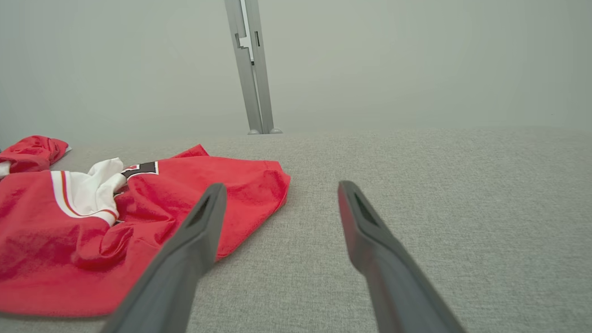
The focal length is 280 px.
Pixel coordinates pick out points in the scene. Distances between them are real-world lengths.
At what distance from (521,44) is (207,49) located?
746 millimetres

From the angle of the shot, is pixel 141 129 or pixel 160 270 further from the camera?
pixel 141 129

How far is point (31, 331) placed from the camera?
197mm

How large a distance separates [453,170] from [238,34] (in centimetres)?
58.3

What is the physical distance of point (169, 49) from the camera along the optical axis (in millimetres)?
713

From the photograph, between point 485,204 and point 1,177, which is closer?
point 485,204

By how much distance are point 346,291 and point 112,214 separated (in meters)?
0.226

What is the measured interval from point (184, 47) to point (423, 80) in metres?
0.617

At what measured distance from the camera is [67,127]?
2.804 feet

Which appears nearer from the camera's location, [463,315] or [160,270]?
[160,270]

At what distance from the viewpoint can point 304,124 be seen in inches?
31.45

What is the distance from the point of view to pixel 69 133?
865 millimetres

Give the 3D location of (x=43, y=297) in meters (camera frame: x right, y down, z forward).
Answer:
(-0.208, 0.109, 0.205)

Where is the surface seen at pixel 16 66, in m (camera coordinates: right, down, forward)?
(-0.856, -0.310, 0.753)

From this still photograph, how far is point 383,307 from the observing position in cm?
7.0

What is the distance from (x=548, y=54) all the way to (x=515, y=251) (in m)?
0.675

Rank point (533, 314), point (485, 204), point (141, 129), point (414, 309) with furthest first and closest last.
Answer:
point (141, 129) → point (485, 204) → point (533, 314) → point (414, 309)

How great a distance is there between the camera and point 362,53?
0.689 m

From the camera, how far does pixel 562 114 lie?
2.403 ft

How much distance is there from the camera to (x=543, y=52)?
2.178 feet

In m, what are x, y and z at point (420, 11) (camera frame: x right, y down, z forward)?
(0.275, -0.344, 0.636)

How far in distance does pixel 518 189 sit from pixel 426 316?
312 millimetres

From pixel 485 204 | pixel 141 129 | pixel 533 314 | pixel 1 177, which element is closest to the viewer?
pixel 533 314
